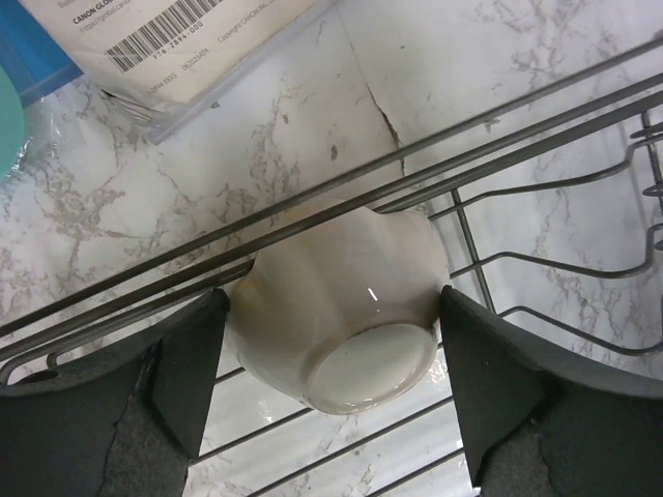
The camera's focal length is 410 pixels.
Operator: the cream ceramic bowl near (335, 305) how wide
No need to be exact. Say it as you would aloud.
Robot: eight centimetres
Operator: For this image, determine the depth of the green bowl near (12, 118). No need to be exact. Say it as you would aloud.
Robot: sixteen centimetres
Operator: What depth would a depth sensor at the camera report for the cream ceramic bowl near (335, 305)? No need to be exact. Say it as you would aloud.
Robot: thirteen centimetres
